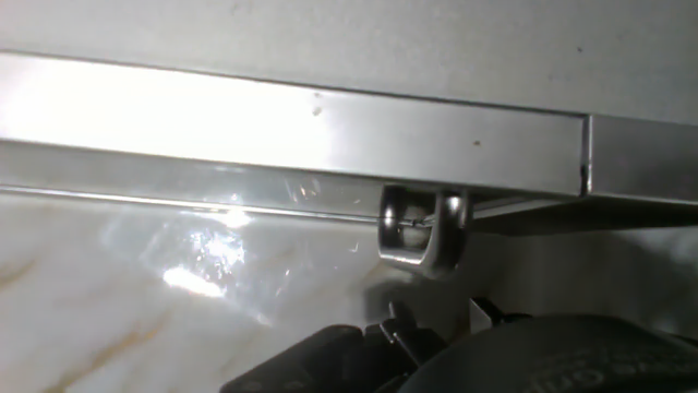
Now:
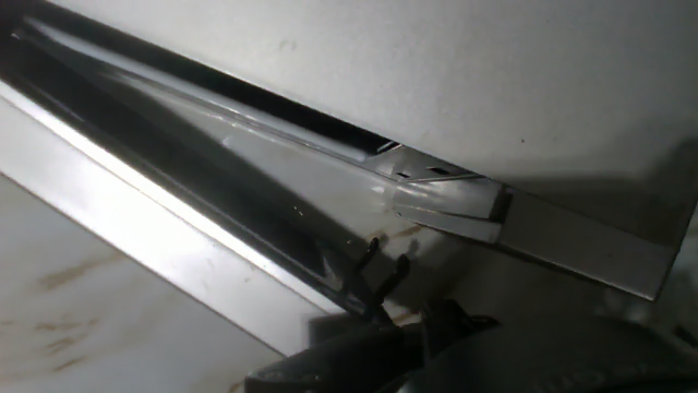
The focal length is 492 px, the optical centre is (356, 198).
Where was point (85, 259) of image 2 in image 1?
[67, 371]
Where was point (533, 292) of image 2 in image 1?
[580, 275]
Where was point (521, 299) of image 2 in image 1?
[569, 287]
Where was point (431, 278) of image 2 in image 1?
[463, 290]
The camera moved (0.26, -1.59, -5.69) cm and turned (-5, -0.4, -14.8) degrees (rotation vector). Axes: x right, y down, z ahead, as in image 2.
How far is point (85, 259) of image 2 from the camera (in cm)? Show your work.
Same point in image 1: (67, 371)
Lens distortion: small
Corrected for the turn = (67, 371) rotated by (5, 0.4, 14.8) degrees = (49, 248)
Shift in x = 49 - 85 = -36 px
Pixels from centre = 49 - 356 = -307 px
Depth = (focal length * move right - pixels from centre * move ahead) / shift = (492 * 0.26 - (-307) * (-5.69)) / (-36) = (127.92 - 1746.83) / (-36) = -1618.91 / (-36) = 45.0 cm
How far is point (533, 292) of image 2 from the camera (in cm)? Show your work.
Same point in image 1: (580, 275)
Lens distortion: small
Corrected for the turn = (580, 275) rotated by (5, 0.4, 14.8) degrees = (559, 286)
Shift in x = 559 - 533 = 26 px
Pixels from centre = 559 - 356 = 203 px
Depth = (focal length * move right - pixels from centre * move ahead) / shift = (492 * 0.26 - 203 * (-5.69)) / 26 = (127.92 - (-1155.07)) / 26 = 1282.99 / 26 = 49.3 cm
